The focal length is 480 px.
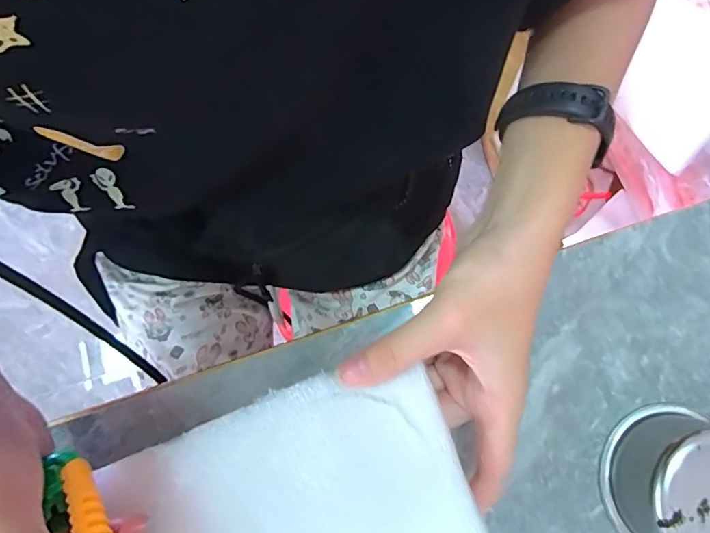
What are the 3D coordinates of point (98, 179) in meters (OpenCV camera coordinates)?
(-0.159, -0.056, 0.320)

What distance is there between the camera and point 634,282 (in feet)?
0.889

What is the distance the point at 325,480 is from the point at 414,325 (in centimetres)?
7.7

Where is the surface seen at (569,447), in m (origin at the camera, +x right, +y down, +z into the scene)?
(0.120, 0.100, 0.261)

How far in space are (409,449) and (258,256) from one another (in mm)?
226

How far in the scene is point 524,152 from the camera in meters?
0.230

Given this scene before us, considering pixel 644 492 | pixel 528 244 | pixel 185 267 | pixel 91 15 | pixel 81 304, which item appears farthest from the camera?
pixel 81 304

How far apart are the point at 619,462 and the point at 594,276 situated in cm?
10.4

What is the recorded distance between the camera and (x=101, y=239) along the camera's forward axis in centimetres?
46.1

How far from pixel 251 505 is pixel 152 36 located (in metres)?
0.198

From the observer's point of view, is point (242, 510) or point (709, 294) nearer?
point (242, 510)

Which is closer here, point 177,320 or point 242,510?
point 242,510

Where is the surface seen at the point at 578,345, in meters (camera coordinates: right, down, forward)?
(0.130, 0.045, 0.268)

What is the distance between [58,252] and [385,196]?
3.351 feet

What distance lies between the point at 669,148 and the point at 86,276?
0.750 m

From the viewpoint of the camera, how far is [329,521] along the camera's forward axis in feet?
0.685

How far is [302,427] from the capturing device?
0.221m

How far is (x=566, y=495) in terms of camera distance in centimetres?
25.7

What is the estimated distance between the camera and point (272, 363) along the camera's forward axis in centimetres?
28.9

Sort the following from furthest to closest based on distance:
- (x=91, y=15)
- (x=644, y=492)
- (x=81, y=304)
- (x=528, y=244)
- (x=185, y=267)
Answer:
(x=81, y=304) → (x=185, y=267) → (x=644, y=492) → (x=528, y=244) → (x=91, y=15)

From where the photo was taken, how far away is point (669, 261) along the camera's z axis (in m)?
0.271

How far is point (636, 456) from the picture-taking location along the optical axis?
254 mm

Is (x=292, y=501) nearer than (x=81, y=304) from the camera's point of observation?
Yes
